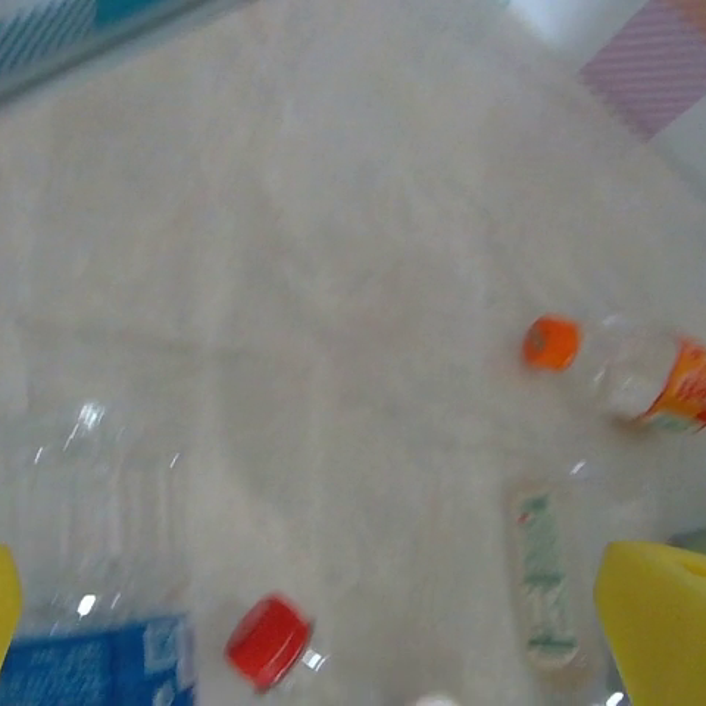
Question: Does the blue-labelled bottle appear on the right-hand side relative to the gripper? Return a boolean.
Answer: false

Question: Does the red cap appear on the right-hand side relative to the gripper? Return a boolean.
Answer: false

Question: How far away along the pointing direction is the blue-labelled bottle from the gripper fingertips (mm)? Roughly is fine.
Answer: 70 mm

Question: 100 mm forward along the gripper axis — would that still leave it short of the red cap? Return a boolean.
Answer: false

